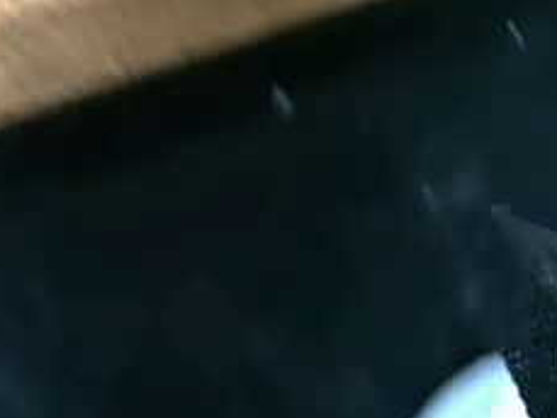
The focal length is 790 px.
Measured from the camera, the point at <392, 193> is 10.7 in away.
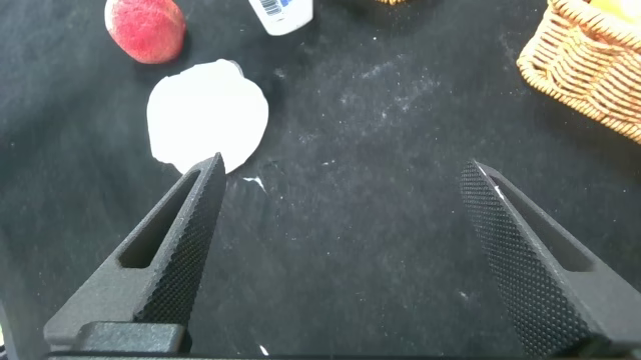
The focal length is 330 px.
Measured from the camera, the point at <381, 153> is 9.7 in away.
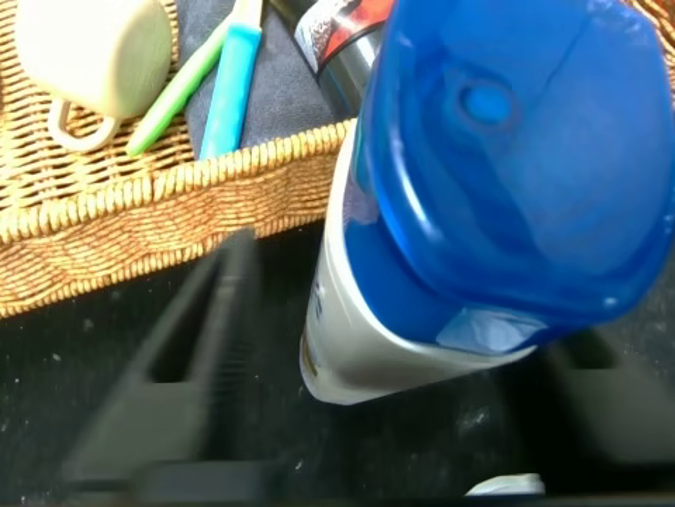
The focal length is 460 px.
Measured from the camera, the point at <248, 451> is 7.0 in away.
